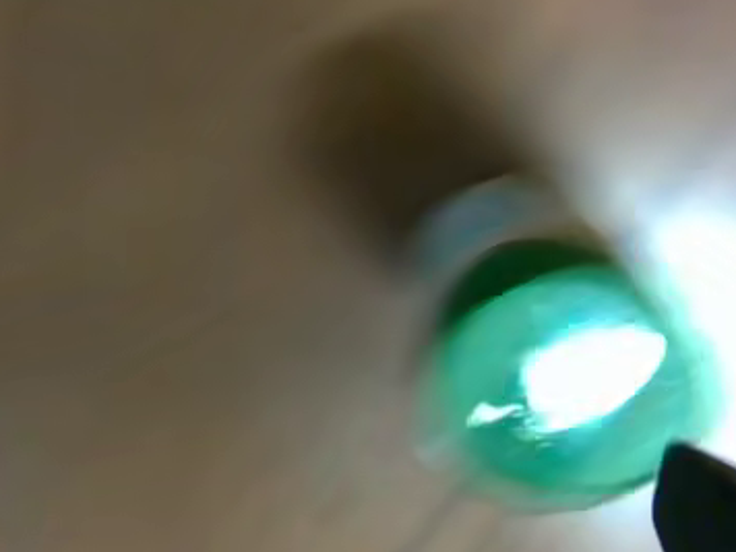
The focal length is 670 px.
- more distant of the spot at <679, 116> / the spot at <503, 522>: The spot at <503, 522>.
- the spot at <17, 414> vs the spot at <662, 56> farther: The spot at <17, 414>.
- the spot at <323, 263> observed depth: 24.6 cm.
